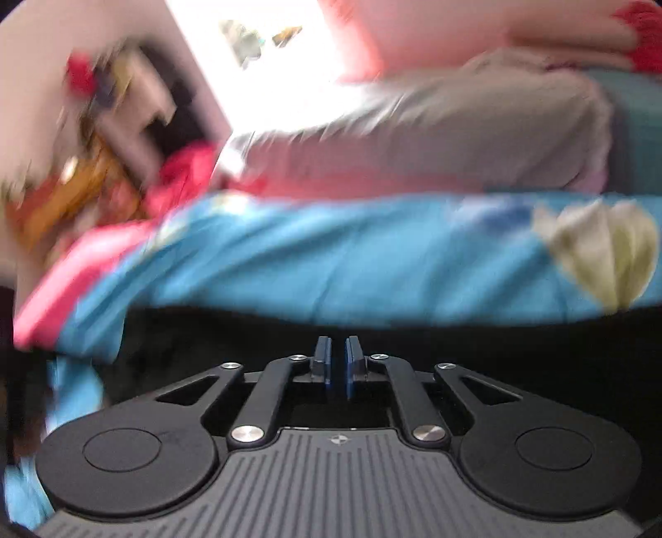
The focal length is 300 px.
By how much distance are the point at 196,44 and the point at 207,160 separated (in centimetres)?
76.9

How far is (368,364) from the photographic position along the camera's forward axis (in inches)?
3.92

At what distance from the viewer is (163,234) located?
43.9 cm

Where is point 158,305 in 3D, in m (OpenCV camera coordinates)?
(-0.200, 0.041, 0.304)

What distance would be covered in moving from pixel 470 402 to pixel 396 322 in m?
0.126

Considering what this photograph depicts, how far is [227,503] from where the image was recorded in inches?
1.45

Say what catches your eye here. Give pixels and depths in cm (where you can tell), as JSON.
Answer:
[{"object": "sheet", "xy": [331, 256], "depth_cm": 26.1}, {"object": "pants", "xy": [516, 348]}]

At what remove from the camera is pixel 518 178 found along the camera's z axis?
53.2 cm

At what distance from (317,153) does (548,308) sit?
681mm

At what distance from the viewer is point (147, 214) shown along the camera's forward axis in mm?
1544

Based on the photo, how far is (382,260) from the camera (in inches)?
9.12

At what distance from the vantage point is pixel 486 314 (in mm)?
164

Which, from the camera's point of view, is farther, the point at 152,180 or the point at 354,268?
the point at 152,180

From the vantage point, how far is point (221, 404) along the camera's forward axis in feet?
0.225

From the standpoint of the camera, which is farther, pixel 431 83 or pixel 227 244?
pixel 431 83

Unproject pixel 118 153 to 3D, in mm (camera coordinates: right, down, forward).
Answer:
(-1286, -684, 1393)

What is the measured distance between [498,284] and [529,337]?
0.131 feet

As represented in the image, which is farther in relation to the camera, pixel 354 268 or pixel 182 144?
pixel 182 144
